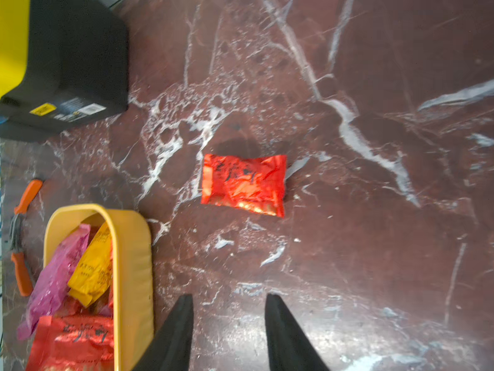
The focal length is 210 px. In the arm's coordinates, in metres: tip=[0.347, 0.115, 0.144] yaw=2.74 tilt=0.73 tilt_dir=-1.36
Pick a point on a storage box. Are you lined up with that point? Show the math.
Storage box: at (130, 259)
Going straight down, the gripper lands at: (289, 254)
Error right in the image ~ -0.177 m
Error up in the image ~ -0.015 m
Image right, in the arm's axes = (cos(yaw), sin(yaw)) = (cos(2.74), sin(2.74)) = (-0.920, 0.391)
Image up, in the arm's axes = (-sin(yaw), cos(yaw)) = (-0.391, -0.920)
Move = error right * image right + error up * image up = -0.177 * (-0.920, 0.391) + (-0.015) * (-0.391, -0.920) = (0.169, -0.055) m
Target = tip + move = (0.347, 0.115) + (0.169, -0.055) = (0.516, 0.060) m
Length of the move = sqrt(0.169**2 + (-0.055)**2) = 0.178 m
Lined up (within 0.02 m)? 0.178 >= 0.02, so no
